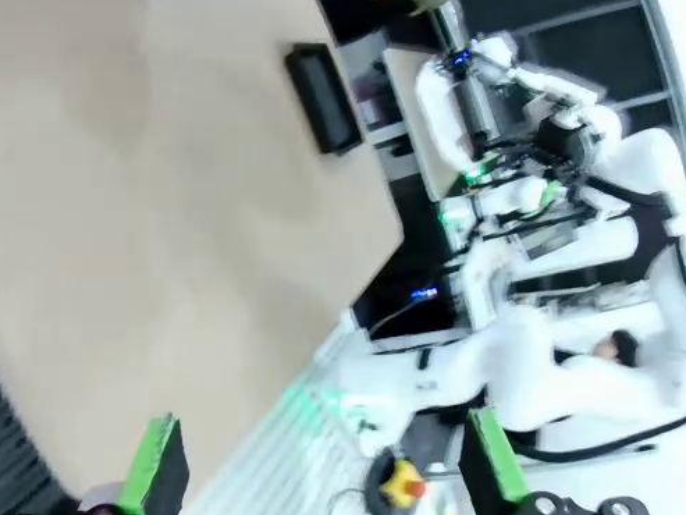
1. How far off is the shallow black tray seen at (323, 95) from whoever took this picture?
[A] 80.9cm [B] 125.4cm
A
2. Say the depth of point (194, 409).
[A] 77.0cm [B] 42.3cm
B
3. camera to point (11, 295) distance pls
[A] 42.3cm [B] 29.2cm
B
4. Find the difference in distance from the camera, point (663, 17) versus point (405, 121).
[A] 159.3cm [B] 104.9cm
A
